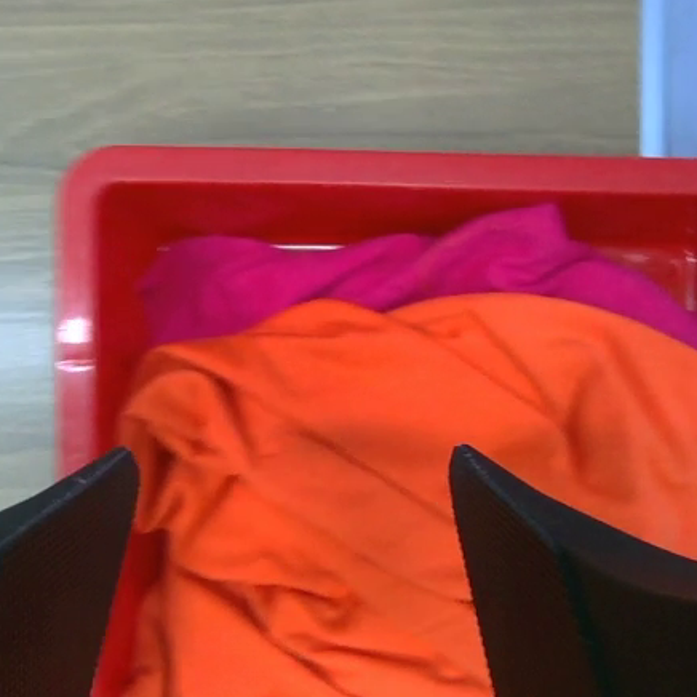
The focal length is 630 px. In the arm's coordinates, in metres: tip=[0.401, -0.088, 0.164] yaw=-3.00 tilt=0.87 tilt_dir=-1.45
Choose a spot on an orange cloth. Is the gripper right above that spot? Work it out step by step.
Orange cloth: pixel (307, 625)
Spot straight below the gripper: (291, 430)
Offset right in the image ≈ 0.005 m
Offset up in the image ≈ -0.077 m
Image right, in the arm's axes = (cos(yaw), sin(yaw)) = (cos(-3.00), sin(-3.00)) = (-0.990, -0.141)
Image up, in the arm's axes = (-sin(yaw), cos(yaw)) = (0.141, -0.990)
Move = offset right × image right + offset up × image up = 0.005 × (-0.990, -0.141) + (-0.077) × (0.141, -0.990) = (-0.016, 0.076) m
New position = tip + move = (0.401, -0.088) + (-0.016, 0.076) = (0.385, -0.012) m
Distance to move = √((-0.016)² + 0.076²) = 0.078 m
Lined up (within 0.02 m)? 0.078 ≥ 0.02, so no
